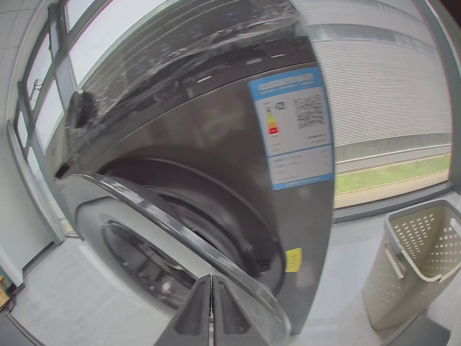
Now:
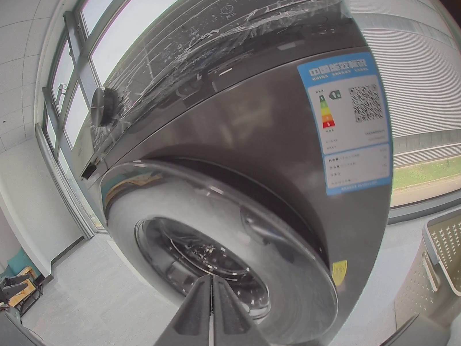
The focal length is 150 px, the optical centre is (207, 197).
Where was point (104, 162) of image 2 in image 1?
[77, 163]
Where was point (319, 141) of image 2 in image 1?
[265, 145]
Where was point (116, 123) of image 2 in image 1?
[91, 125]
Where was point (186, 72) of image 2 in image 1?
[156, 84]
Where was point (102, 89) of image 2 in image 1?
[79, 92]
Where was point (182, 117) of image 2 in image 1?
[151, 123]
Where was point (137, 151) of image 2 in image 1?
[111, 152]
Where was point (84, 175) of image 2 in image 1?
[57, 175]
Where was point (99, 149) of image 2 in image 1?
[73, 150]
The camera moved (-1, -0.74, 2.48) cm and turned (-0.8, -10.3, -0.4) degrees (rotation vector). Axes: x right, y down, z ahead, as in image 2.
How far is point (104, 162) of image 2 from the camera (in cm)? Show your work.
Same point in image 1: (77, 163)
Lens distortion: too large to triangulate
Depth ≈ 25.0 cm
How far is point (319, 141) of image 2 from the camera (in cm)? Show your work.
Same point in image 1: (265, 145)
Lens distortion: too large to triangulate
Depth ≈ 10.2 cm
